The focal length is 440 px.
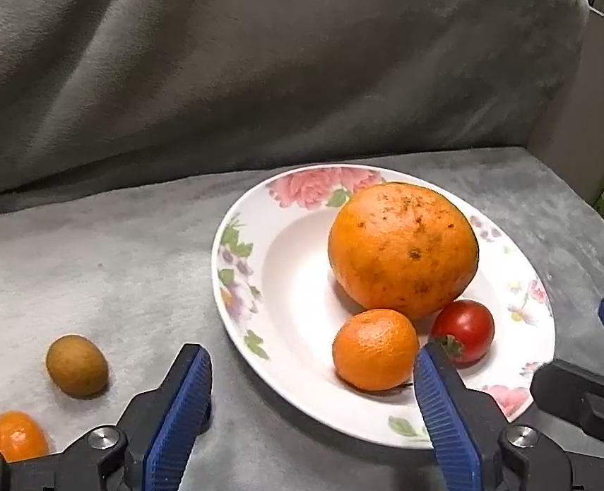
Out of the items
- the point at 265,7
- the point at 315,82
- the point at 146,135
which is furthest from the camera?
the point at 315,82

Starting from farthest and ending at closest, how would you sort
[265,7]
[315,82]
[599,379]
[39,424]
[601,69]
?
[601,69]
[315,82]
[265,7]
[39,424]
[599,379]

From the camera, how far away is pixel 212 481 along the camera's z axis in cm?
14.8

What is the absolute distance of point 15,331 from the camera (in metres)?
0.172

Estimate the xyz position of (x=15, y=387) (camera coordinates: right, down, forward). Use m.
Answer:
(-0.126, 0.063, 0.154)

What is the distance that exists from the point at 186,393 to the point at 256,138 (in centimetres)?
22.4

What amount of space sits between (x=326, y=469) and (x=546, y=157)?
50.0 cm

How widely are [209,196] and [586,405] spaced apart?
23.2 cm

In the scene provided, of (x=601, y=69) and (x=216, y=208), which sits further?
(x=601, y=69)

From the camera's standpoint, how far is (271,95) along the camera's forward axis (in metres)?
0.268

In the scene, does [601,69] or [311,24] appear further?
[601,69]

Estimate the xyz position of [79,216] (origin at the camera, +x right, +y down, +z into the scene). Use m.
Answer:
(-0.133, -0.017, 0.235)

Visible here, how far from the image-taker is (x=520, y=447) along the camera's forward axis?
0.227ft

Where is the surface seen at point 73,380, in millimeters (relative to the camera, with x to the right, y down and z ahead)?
(-92, 54, 152)

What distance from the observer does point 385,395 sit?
18.0cm

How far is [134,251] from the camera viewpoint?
0.225 metres

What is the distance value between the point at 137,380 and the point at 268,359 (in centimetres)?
6.1

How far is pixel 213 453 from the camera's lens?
157mm

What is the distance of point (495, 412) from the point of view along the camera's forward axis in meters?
0.084

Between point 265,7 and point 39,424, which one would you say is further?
point 265,7

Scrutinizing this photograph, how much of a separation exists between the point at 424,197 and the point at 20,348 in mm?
205

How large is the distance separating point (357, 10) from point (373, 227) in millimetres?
154

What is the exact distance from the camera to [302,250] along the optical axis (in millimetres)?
237
